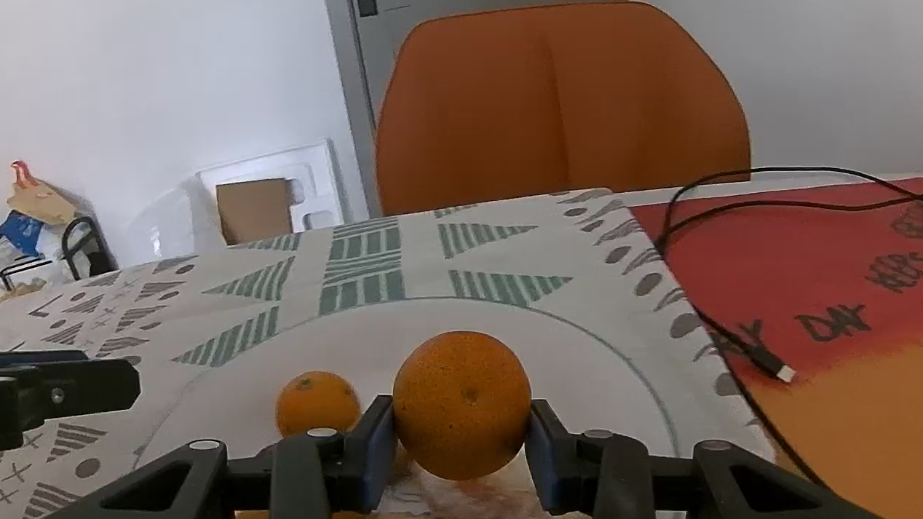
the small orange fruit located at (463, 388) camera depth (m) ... 0.12
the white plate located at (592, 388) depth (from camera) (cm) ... 21
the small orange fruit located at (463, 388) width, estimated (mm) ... 31
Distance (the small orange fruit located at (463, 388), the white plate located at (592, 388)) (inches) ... 4
